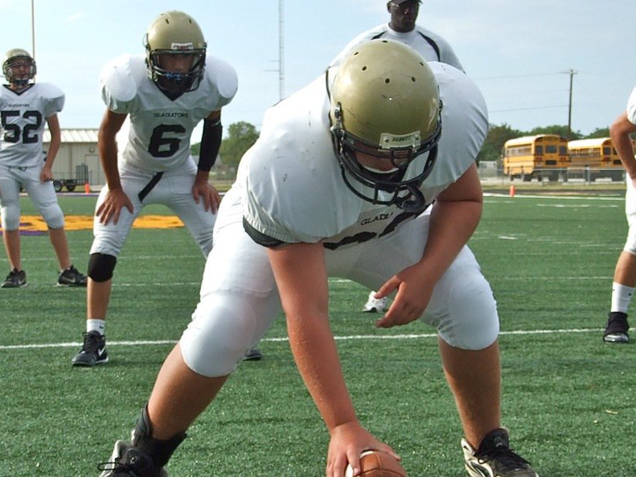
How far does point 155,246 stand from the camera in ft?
42.2

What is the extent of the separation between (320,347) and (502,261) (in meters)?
8.39

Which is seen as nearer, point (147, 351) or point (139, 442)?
point (139, 442)

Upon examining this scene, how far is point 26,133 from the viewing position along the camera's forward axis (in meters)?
9.03

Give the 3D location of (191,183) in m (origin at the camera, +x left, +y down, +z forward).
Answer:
(0.71, -0.31, 5.59)

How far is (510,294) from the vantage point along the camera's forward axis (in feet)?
26.4

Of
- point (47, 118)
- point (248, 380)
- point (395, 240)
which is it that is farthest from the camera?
point (47, 118)

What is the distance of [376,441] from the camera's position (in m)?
2.53

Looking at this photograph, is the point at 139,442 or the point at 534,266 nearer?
the point at 139,442

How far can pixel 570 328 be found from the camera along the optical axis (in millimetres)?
6354

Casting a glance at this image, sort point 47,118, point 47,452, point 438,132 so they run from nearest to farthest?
point 438,132 < point 47,452 < point 47,118

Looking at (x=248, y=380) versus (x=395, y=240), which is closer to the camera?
(x=395, y=240)

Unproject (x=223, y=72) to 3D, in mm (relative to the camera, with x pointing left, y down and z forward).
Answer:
(516, -909, 5468)

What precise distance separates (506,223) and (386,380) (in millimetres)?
13213

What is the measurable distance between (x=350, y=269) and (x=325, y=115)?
2.39 feet

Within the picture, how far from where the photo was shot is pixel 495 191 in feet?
124

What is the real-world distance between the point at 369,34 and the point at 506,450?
133 inches

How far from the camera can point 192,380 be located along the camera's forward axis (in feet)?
9.90

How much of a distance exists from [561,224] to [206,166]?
40.3 ft

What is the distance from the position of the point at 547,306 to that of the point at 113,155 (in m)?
3.68

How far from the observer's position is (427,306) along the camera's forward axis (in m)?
3.03

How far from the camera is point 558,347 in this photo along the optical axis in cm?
573

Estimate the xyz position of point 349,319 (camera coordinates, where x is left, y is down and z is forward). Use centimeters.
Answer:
(-22, 56, 675)
